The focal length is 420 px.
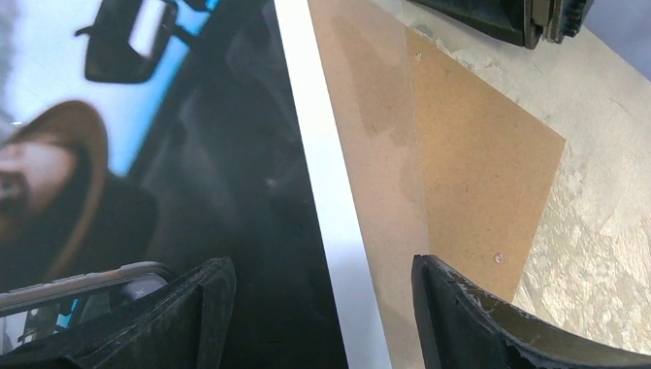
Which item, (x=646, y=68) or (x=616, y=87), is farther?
(x=646, y=68)

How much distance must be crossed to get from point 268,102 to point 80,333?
125 millimetres

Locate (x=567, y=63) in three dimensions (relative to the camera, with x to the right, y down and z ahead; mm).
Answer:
(156, -78, 262)

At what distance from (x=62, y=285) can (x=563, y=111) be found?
0.866ft

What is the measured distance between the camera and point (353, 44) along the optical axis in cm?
21.5

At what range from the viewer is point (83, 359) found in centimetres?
6.6

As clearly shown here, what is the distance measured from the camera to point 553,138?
0.763ft

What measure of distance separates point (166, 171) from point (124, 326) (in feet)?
0.285

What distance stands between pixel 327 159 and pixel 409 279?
6.3 cm

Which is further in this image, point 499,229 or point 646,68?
point 646,68

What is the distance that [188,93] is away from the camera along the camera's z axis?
0.178 meters

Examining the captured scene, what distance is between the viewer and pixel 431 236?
186 millimetres

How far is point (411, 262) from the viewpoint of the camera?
0.179m

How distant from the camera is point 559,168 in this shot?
22.5 cm

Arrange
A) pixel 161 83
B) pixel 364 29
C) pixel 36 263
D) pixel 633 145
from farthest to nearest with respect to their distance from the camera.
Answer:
1. pixel 633 145
2. pixel 364 29
3. pixel 161 83
4. pixel 36 263

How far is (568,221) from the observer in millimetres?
213

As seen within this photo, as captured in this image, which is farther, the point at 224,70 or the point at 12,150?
the point at 224,70

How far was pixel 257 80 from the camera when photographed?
19.0cm

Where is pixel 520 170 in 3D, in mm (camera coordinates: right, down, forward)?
(104, -7, 216)

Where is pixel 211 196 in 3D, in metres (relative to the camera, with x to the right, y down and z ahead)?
(-0.044, 0.005, 0.165)

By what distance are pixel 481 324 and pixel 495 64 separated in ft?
0.648

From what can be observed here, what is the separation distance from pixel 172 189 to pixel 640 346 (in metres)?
0.233

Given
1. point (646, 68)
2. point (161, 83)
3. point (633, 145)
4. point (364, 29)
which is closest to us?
point (161, 83)
